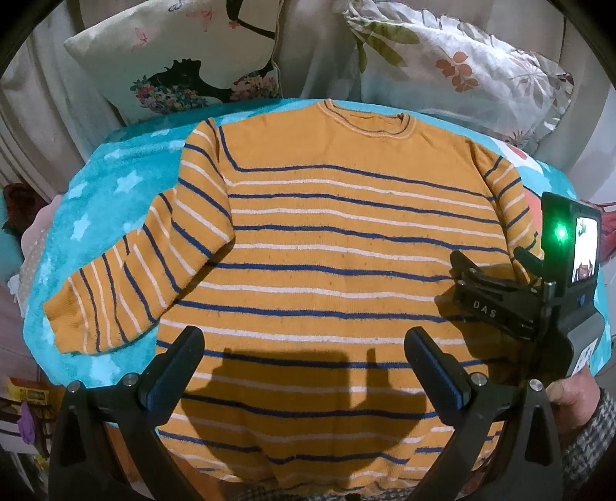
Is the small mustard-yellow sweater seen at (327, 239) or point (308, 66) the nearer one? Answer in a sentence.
The small mustard-yellow sweater seen at (327, 239) is closer.
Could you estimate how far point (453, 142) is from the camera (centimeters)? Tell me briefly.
Depth: 26.6 centimetres.
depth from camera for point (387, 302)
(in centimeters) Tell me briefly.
About 19.5 centimetres from the camera.
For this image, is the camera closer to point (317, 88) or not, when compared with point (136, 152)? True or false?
False
